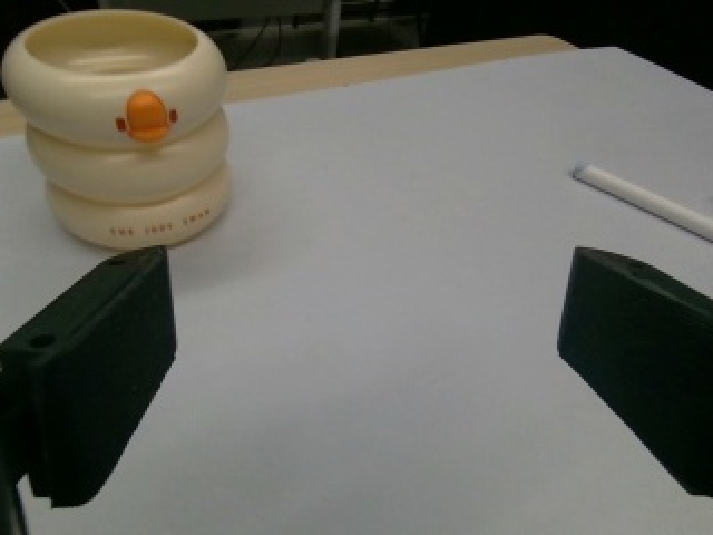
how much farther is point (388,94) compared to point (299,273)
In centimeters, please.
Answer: ~17.1 cm
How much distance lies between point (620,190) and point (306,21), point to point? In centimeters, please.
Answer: ~194.2 cm
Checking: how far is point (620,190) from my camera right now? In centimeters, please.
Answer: ~35.9 cm
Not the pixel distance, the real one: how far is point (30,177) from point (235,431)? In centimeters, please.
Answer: ~21.4 cm
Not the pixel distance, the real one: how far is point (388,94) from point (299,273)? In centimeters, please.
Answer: ~24.1 cm
